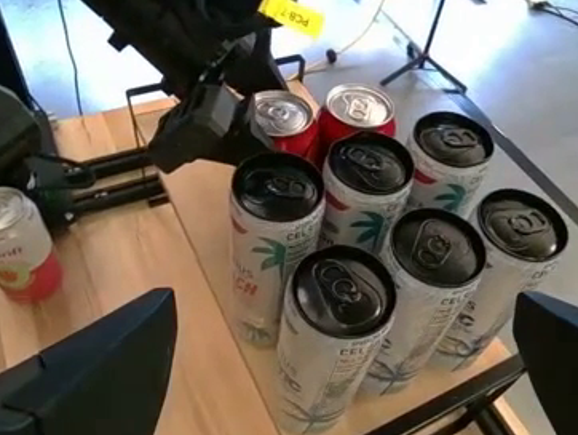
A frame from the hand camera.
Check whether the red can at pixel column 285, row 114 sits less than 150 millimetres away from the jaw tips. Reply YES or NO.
NO.

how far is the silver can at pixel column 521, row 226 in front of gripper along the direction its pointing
187 millimetres along the approach axis.

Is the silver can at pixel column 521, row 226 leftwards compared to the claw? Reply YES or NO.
NO.

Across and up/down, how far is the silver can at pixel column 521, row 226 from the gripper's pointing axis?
It's 112 millimetres to the right and 54 millimetres down.

